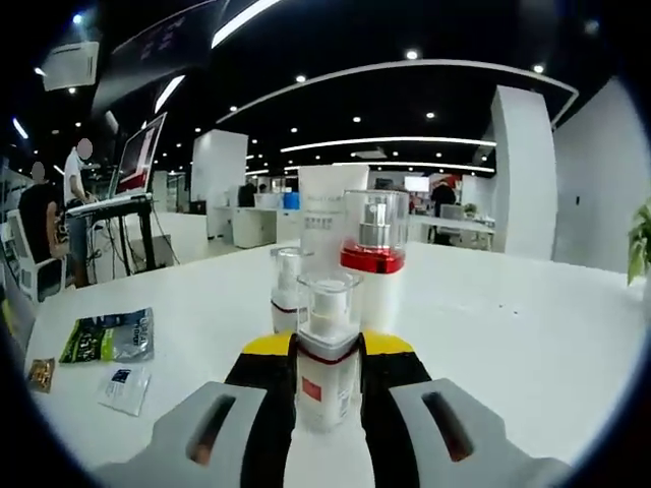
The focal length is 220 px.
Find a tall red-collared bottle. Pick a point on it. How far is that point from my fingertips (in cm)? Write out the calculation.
Where the fingertips would meet: at (345, 328), depth ≈ 12.8 cm
Tall red-collared bottle: at (373, 244), depth ≈ 12.8 cm
Ahead = object depth - fingertip depth = 12.8 - 12.8 = 0.0 cm
Right of the fingertips ≈ 1.7 cm
Down from the fingertips ≈ -5.3 cm
Straight-line distance = √(ahead² + right² + down²) = √(0.0² + 1.7² + (-5.3)²) = 5.6 cm
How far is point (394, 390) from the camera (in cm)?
5.8
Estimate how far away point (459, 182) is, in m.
4.623
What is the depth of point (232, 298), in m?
0.328
